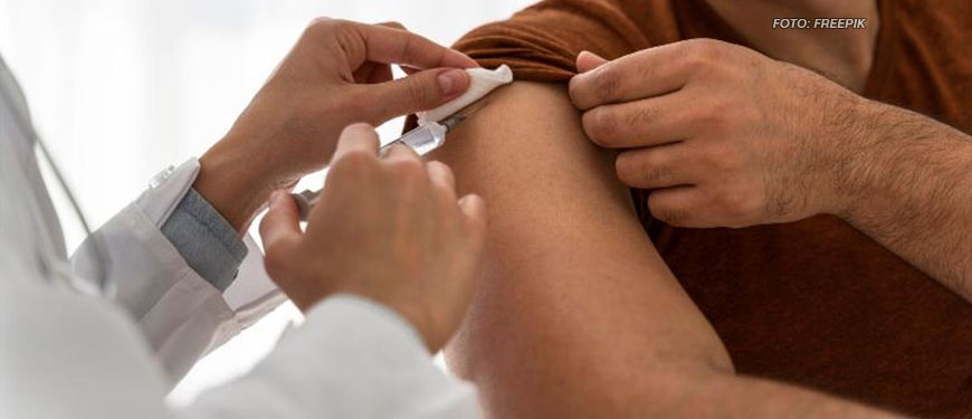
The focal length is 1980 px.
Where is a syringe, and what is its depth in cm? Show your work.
Position in the image: (411, 140)
Opposite edges: (297, 205), (474, 108)
Size in pixels = √((474 - 297)² + (205 - 108)²) = 202 px
Physical size ≈ 12.4 cm
Depth = focal length × physical size / size in pixels = 1980 × 12.4 / 202 = 121.5 cm
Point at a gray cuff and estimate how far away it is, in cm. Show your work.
Position in the image: (206, 240)
Opposite edges: (179, 202), (232, 279)
Size in pixels = √((232 - 179)² + (279 - 202)²) = 93 px
Physical size ≈ 6.1 cm
Depth = focal length × physical size / size in pixels = 1980 × 6.1 / 93 = 129.9 cm
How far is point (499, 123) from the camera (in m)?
1.251
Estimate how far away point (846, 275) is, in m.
1.399
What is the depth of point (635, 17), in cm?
141.9
